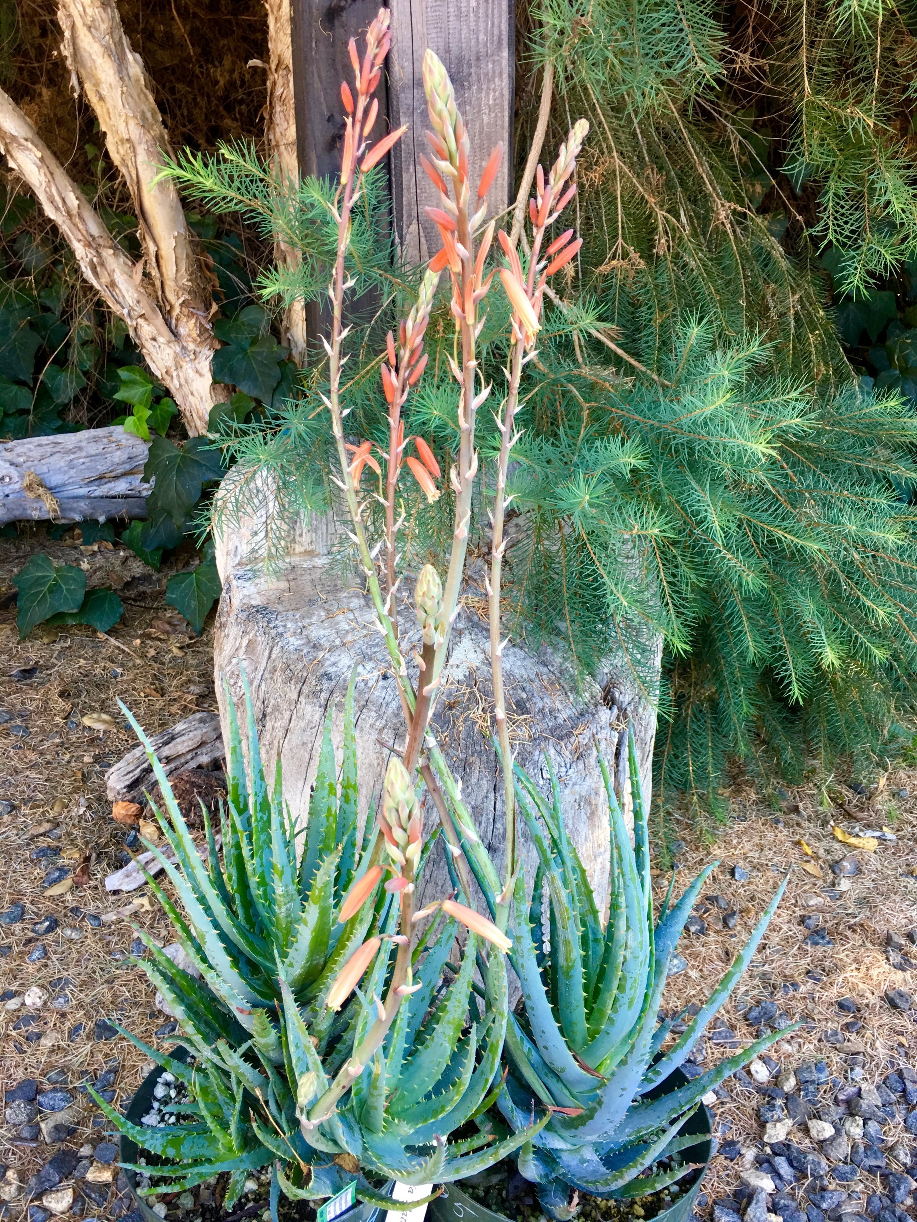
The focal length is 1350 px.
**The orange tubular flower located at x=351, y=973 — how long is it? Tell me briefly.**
Maybe 4 cm.

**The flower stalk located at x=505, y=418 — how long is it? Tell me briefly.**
Maybe 35 cm.

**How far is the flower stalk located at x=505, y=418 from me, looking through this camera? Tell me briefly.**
Looks like 62 cm.

